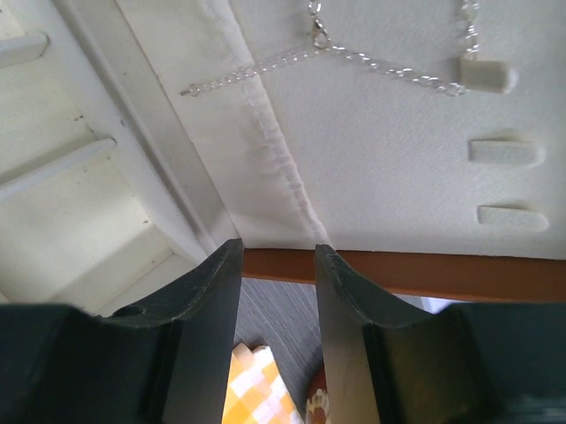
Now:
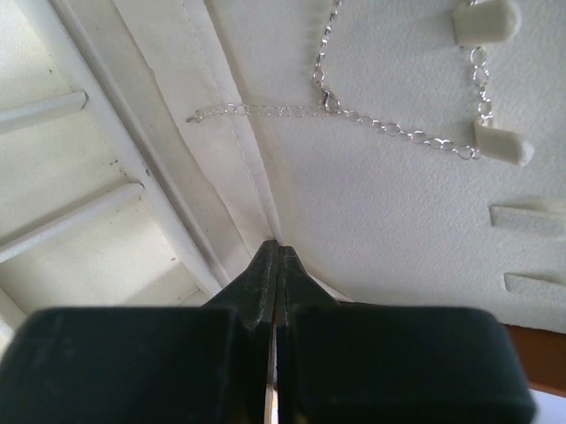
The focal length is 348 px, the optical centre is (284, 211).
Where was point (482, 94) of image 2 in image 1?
[470, 28]
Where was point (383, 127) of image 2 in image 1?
[373, 64]
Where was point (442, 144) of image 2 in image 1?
[429, 81]
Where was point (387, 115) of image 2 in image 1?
[377, 54]
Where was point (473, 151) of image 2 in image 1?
[458, 87]
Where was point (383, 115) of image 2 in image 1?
[373, 54]
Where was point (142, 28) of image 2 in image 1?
out of view
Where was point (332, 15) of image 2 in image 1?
out of view
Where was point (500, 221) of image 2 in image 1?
[477, 155]
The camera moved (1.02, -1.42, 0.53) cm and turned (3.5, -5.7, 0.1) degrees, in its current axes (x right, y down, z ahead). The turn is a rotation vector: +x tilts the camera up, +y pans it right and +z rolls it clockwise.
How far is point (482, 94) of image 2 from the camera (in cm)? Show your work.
Same point in image 1: (470, 28)
Lens distortion: small
With the camera's turn undone = (470, 28) rotated by (-3.5, 5.7, -0.1) degrees = (510, 44)
Disparity in y = 44 - 94 = -50 px
Pixels from centre = 44 - 211 = -167 px
Depth = (focal length · move down - pixels from centre · move ahead) / disparity = (348 · (-1.42) - (-167) · 0.53) / (-50) = (-494.16 - (-88.51)) / (-50) = -405.65 / (-50) = 8.1 cm
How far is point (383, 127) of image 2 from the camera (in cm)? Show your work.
Same point in image 1: (373, 64)
Lens distortion: small
With the camera's turn undone = (373, 64) rotated by (-3.5, 5.7, -0.1) degrees = (408, 84)
Disparity in y = 84 - 127 = -43 px
Pixels from centre = 84 - 211 = -127 px
Depth = (focal length · move down - pixels from centre · move ahead) / disparity = (348 · (-1.42) - (-127) · 0.53) / (-43) = (-494.16 - (-67.31)) / (-43) = -426.85 / (-43) = 9.9 cm
